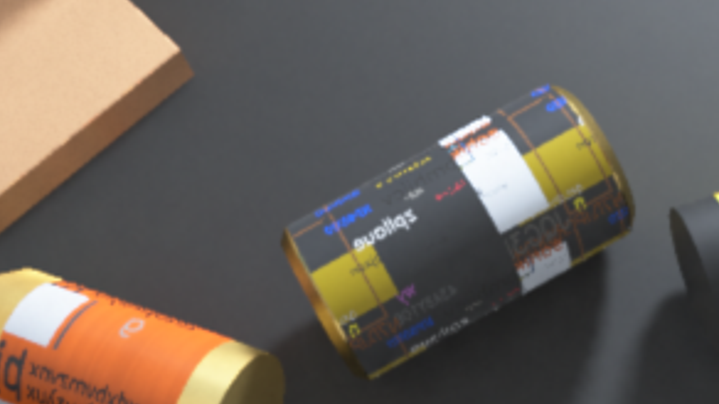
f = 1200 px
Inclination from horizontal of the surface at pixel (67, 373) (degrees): 21
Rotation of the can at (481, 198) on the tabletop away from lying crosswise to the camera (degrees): 26
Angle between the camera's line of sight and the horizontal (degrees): 58
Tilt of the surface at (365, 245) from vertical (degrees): 82
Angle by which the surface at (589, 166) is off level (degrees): 34
